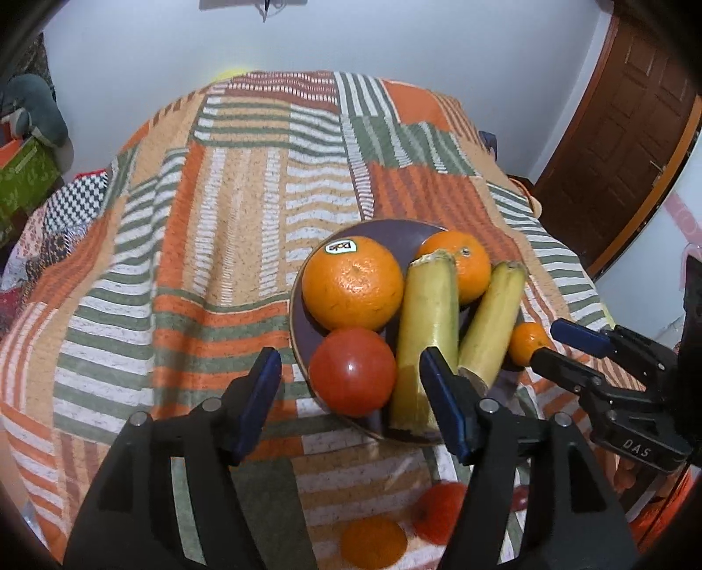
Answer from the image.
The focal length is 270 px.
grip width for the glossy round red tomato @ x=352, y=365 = 0.046 metres
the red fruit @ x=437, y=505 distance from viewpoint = 0.102 metres
